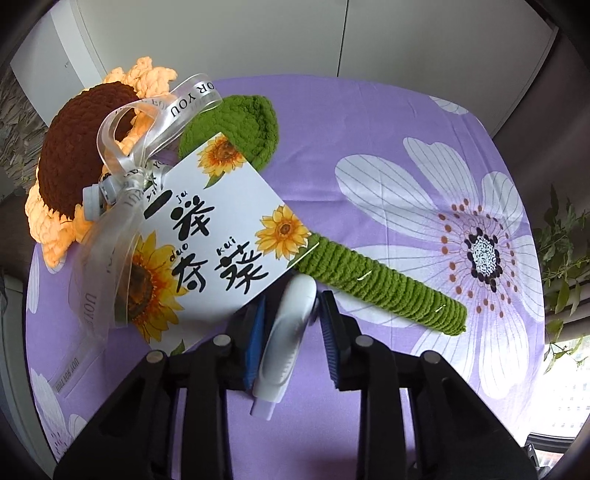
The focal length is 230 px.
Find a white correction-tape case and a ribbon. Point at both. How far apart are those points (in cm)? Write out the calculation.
White correction-tape case: at (284, 343), depth ≈ 9.9 cm
Ribbon: at (122, 207), depth ≈ 8.5 cm
Gap in the image plane ≈ 10.1 cm
Depth gap = 9.9 − 8.5 = 1.4 cm
Distance = √(gap in the image plane² + depth gap²) = √(10.1² + 1.4²) = 10.2 cm
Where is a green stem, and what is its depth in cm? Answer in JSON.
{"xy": [387, 284], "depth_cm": 10.6}
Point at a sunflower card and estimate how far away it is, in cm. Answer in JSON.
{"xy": [218, 229], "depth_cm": 10.7}
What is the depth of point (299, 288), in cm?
11.0
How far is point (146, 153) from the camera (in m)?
0.106
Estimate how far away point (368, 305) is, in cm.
12.5
